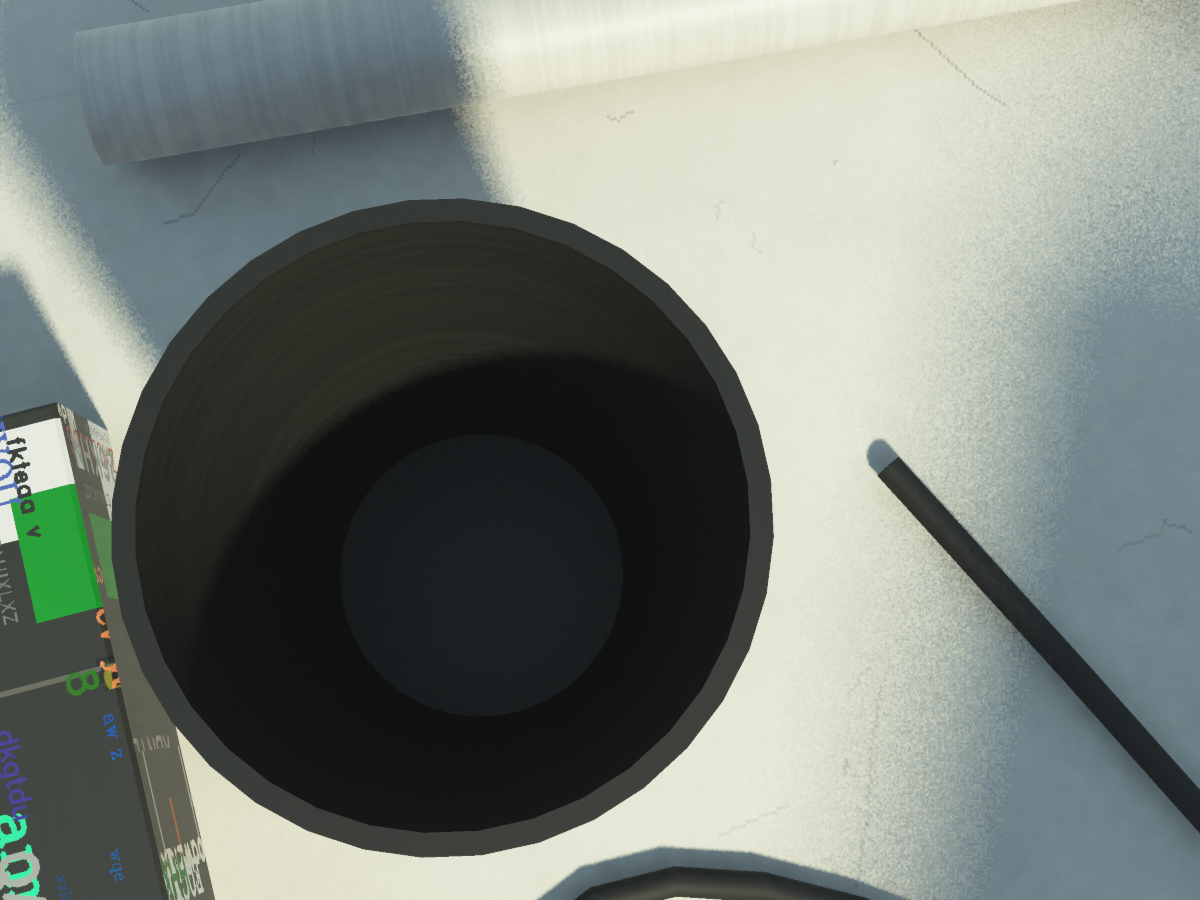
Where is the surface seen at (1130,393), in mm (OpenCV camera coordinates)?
(102, -11, 333)

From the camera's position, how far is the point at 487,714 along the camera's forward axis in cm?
31.8

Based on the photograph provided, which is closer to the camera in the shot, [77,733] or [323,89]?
[77,733]

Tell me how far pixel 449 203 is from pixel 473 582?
0.11 meters

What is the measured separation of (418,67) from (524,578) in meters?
0.10

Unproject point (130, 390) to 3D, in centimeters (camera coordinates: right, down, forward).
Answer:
(-8.9, -1.1, 32.9)

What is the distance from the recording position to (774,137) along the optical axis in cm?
33.9

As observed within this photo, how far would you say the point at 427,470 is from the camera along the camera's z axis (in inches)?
12.77

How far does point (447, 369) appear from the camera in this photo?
285 mm

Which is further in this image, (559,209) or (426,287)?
(559,209)

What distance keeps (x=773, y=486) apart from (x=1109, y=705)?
7.4 centimetres

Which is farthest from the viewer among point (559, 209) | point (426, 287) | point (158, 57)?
point (559, 209)

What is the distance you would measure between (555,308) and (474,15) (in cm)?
8.9

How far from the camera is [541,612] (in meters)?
0.32

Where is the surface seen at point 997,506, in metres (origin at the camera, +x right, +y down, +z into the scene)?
(0.075, 0.011, 0.330)

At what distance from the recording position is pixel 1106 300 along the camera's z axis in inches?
13.22

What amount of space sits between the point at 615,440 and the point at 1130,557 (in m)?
0.11

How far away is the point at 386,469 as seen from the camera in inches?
12.71

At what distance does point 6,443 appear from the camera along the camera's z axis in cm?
29.2

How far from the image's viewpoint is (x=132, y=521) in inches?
8.57

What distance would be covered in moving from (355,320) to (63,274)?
10.6 cm

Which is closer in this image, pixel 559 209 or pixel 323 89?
pixel 323 89

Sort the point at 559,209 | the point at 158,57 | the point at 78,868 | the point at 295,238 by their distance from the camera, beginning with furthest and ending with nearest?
the point at 559,209 → the point at 158,57 → the point at 78,868 → the point at 295,238
